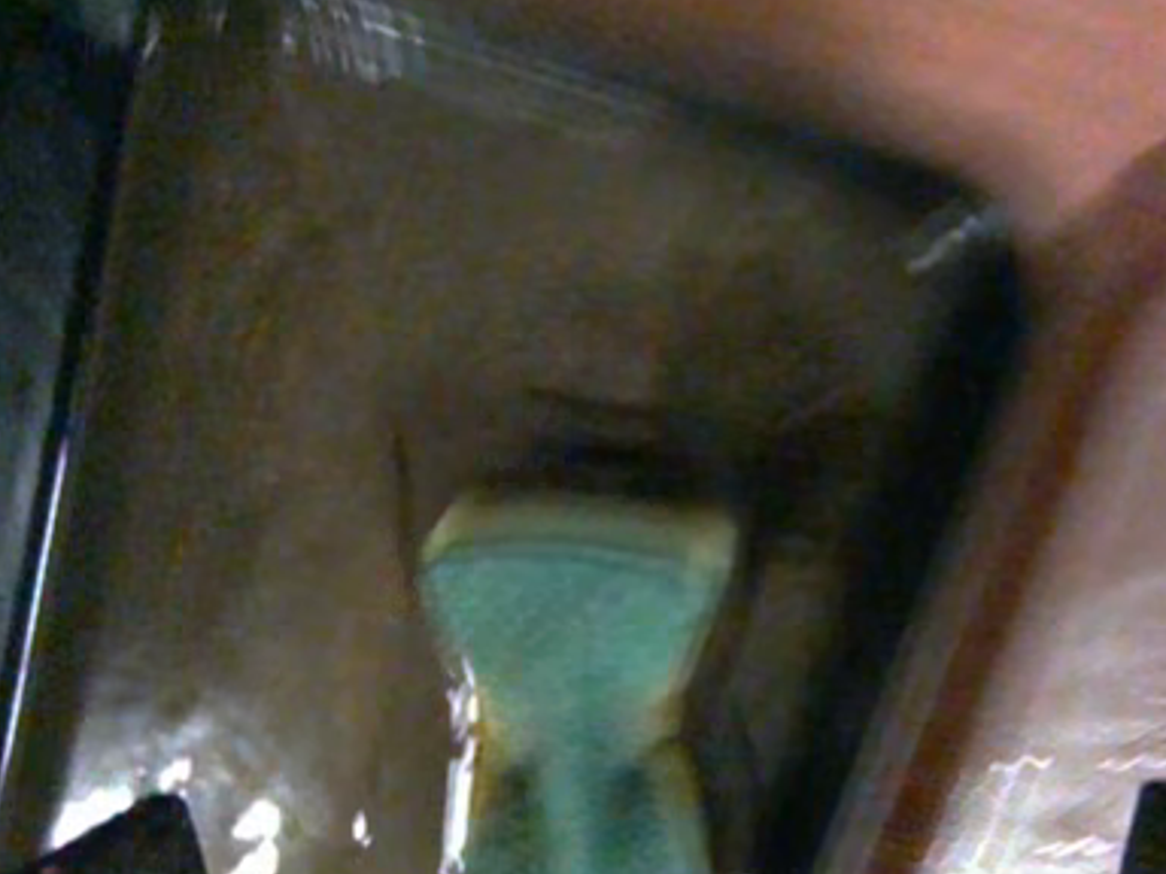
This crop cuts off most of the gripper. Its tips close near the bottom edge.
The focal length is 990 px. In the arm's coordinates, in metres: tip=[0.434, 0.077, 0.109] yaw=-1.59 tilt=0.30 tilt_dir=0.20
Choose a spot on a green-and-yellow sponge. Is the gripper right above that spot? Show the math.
Green-and-yellow sponge: pixel (578, 717)
Going straight down, the gripper lands at: (700, 595)
Offset right in the image ≈ -0.024 m
Offset up in the image ≈ -0.024 m
Image right, in the arm's axes = (cos(yaw), sin(yaw)) = (cos(-1.59), sin(-1.59)) = (-0.019, -1.000)
Image up, in the arm's axes = (-sin(yaw), cos(yaw)) = (1.000, -0.019)
Move = offset right · image right + offset up · image up = -0.024 · (-0.019, -1.000) + (-0.024) · (1.000, -0.019) = (-0.024, 0.024) m
Target = tip + move = (0.434, 0.077) + (-0.024, 0.024) = (0.410, 0.101) m
Distance to move = √((-0.024)² + 0.024²) = 0.034 m
Lined up (within 0.02 m)? 0.034 ≥ 0.02, so no
